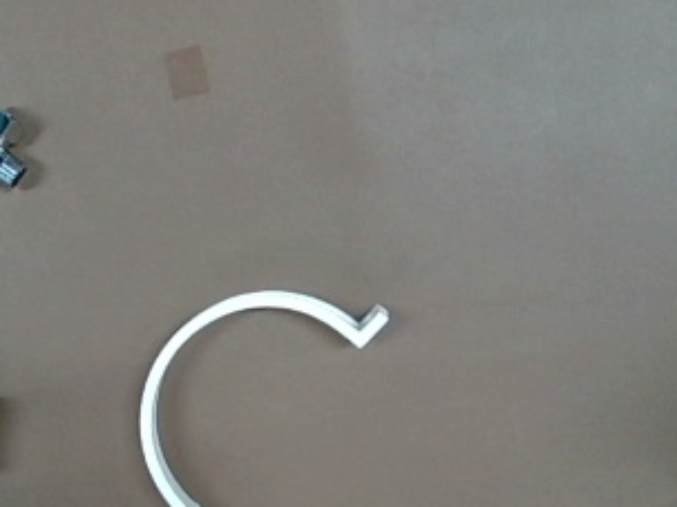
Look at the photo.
Query: Depth of pixel 354,94 from the viewer?
Result: around 0.541 m
Query: depth from camera for pixel 182,338
Result: around 0.528 m
Query: What's the depth of pixel 199,121 in this frame?
Result: around 0.534 m
Query: Give me the depth of pixel 653,137.
Result: around 0.558 m
